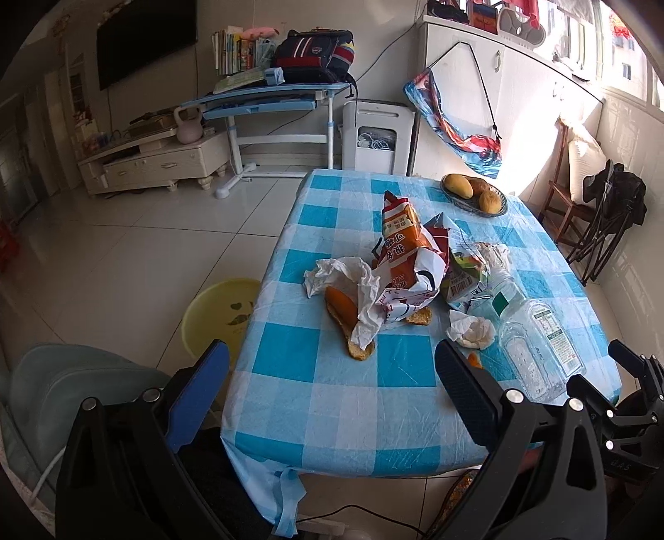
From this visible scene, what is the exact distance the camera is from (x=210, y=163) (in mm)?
1317

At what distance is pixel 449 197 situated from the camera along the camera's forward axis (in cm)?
42.8

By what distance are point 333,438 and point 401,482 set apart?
18.30 inches

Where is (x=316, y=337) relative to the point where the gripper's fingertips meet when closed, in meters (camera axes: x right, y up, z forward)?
(-0.013, -0.030, 0.111)

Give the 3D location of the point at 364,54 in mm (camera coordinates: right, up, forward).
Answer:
(187, 1191, 1038)

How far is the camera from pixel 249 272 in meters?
0.903

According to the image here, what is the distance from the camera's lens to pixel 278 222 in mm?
1124

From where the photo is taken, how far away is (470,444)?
0.156m

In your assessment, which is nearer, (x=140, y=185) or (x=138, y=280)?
(x=138, y=280)

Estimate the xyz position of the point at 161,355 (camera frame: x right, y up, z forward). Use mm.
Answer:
(-528, -268, 642)

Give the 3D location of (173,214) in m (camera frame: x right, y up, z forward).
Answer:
(-0.883, 0.311, 1.222)

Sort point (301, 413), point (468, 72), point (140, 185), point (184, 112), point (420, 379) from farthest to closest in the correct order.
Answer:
point (140, 185) > point (184, 112) > point (468, 72) > point (420, 379) > point (301, 413)

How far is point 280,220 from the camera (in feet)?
3.750

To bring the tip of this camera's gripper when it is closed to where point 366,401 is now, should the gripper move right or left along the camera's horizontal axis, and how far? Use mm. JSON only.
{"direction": "right", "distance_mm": 31}

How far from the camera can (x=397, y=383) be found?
0.675ft

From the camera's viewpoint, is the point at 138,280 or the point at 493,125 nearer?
the point at 138,280

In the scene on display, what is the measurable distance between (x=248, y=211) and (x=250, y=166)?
52.5cm

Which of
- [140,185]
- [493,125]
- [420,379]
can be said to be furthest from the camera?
[140,185]

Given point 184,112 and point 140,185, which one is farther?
point 140,185

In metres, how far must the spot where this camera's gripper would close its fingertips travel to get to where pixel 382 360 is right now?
0.116

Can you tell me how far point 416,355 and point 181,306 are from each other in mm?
825

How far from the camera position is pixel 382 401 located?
194 mm

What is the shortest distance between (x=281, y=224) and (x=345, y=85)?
67.9 cm

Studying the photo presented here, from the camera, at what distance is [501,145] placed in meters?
1.021

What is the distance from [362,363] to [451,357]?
13.8 cm

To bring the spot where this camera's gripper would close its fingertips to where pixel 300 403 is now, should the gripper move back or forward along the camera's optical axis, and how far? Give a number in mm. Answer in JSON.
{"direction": "forward", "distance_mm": 62}

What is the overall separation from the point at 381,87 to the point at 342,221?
126.8 cm
